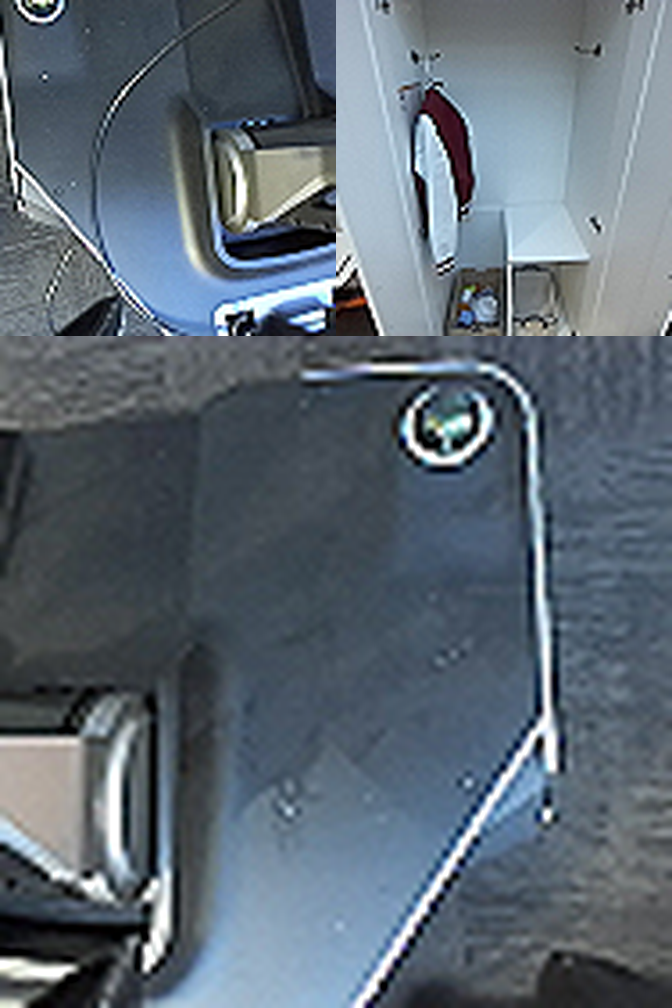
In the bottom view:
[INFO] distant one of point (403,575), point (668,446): Point (668,446).
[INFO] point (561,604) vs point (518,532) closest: Point (518,532).
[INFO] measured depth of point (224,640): 16 inches.
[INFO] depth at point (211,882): 15 inches.
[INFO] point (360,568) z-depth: 16 inches.
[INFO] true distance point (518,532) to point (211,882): 11 inches.
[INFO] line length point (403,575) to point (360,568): 1 inch.
